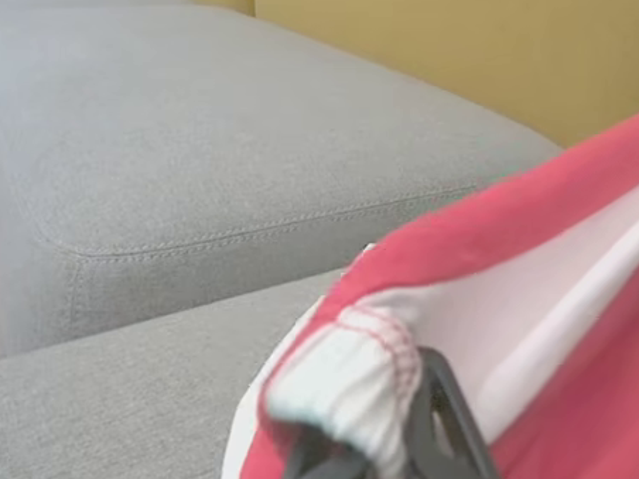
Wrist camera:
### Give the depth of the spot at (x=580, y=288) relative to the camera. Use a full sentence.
The spot at (x=580, y=288) has a depth from the camera of 5.0 inches.

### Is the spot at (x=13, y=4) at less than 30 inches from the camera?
No

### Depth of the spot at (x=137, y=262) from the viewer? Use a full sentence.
The distance between the lens and the spot at (x=137, y=262) is 20.6 inches.

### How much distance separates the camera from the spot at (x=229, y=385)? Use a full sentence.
In camera coordinates, the spot at (x=229, y=385) has a depth of 11.5 inches.

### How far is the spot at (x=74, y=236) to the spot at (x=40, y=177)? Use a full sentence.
The distance separating the spot at (x=74, y=236) and the spot at (x=40, y=177) is roughly 4.9 inches.

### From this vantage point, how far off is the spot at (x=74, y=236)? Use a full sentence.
From the lens, the spot at (x=74, y=236) is about 21.4 inches away.

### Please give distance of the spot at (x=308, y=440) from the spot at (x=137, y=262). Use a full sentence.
The actual distance between the spot at (x=308, y=440) and the spot at (x=137, y=262) is close to 18.1 inches.

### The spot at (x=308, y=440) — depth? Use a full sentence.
From where the picture was taken, the spot at (x=308, y=440) is about 3.3 inches away.

